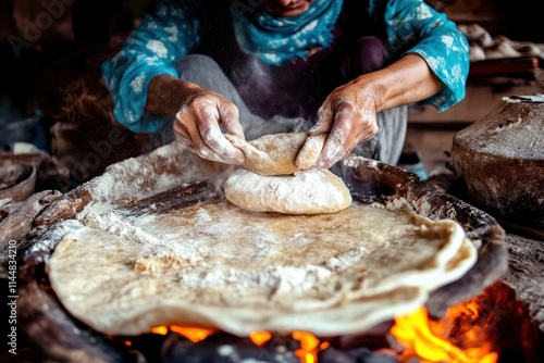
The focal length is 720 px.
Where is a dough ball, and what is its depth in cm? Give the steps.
Position in the image: (287, 192)
Edge pixels: (223, 188), (350, 195)
Size in the image = √((350 − 223)² + (195 − 188)²) = 127 px
Physical size ≈ 19.1 cm
Depth = focal length × physical size ÷ size in the image = 720 × 19.1 ÷ 127 = 108.3 cm
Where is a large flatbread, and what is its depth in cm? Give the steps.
Position in the image: (254, 268)
Edge pixels: (48, 272), (472, 262)
Size in the image = √((472 − 48)² + (272 − 262)²) = 424 px
Physical size ≈ 52.7 cm
Depth = focal length × physical size ÷ size in the image = 720 × 52.7 ÷ 424 = 89.5 cm
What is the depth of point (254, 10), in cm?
143.5
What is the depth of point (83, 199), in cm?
109.3
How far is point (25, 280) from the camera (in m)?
0.869
